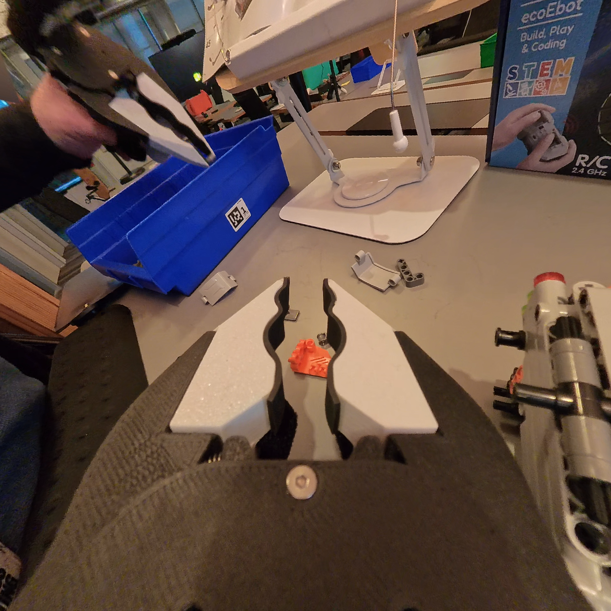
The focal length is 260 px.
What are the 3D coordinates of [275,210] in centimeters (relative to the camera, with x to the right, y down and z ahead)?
(-4.8, -15.1, 41.0)

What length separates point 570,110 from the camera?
20.9 centimetres

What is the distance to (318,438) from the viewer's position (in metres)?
0.17

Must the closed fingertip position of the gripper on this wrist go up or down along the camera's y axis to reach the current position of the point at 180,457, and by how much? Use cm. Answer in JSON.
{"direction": "down", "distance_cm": 4.9}

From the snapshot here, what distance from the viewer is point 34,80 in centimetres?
404.6

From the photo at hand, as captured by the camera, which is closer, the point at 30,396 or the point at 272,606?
the point at 272,606

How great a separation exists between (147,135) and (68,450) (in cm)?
31.4

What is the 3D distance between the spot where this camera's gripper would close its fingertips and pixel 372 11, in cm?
18.6

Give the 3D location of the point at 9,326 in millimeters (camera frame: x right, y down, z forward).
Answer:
(-579, 41, 501)

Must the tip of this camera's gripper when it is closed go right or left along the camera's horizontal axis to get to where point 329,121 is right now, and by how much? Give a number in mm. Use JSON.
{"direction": "right", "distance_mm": 57}

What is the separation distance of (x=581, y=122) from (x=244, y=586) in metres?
0.34

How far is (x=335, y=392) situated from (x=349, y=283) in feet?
0.61

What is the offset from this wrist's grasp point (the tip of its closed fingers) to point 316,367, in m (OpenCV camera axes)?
(0.008, 0.062, 0.045)

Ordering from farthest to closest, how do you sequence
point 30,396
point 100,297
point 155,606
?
point 100,297 → point 30,396 → point 155,606

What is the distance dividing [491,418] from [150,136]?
1.302 feet

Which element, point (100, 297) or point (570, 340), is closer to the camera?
point (570, 340)

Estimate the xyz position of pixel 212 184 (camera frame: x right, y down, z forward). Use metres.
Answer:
(-0.117, -0.152, 0.322)

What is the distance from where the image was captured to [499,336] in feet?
0.31

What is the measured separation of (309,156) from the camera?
0.51m

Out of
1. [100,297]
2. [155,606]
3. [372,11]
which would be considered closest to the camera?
[155,606]

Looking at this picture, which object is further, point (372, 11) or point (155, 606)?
point (372, 11)

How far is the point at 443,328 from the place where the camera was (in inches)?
7.43

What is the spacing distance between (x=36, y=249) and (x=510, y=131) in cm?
525.4

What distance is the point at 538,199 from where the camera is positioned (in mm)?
233

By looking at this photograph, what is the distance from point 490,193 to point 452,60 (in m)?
2.12

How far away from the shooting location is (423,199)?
287 mm

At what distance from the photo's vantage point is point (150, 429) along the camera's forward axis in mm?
62
